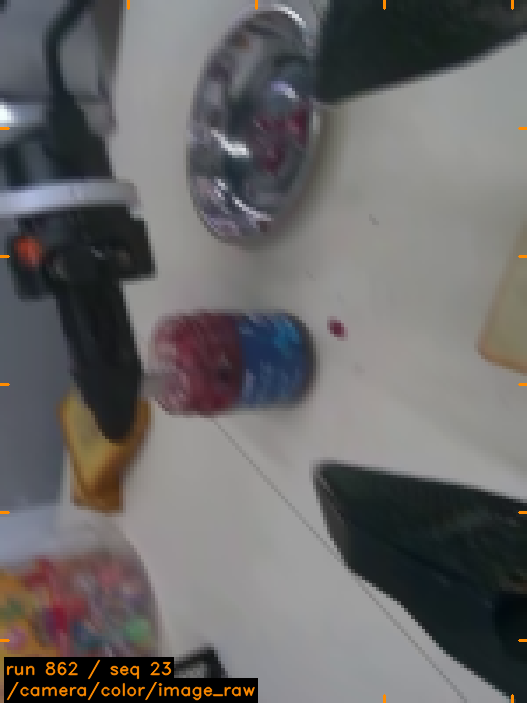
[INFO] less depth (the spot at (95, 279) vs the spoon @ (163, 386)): The spot at (95, 279).
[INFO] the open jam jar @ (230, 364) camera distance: 26.9 cm.
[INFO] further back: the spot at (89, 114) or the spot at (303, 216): The spot at (303, 216).
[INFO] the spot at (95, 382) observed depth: 23.3 cm.
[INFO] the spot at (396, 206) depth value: 25.1 cm.
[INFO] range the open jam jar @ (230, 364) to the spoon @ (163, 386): 3.6 cm.
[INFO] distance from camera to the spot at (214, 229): 34.5 cm.
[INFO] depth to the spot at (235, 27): 31.4 cm.
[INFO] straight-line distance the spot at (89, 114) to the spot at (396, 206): 14.8 cm.
